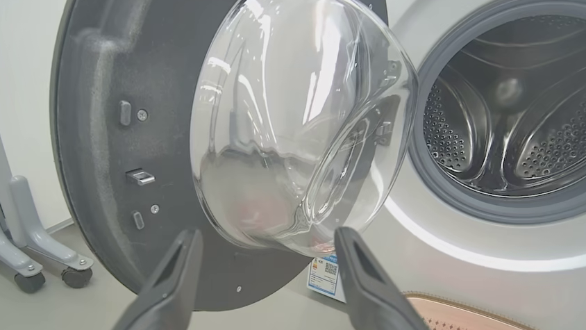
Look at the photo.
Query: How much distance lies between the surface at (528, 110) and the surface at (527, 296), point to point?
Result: Approx. 16.1 inches
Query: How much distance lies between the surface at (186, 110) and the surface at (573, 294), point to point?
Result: Approx. 24.3 inches
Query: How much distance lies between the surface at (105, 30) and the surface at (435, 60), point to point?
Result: Approx. 17.9 inches
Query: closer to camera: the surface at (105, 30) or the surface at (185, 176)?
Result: The surface at (105, 30)
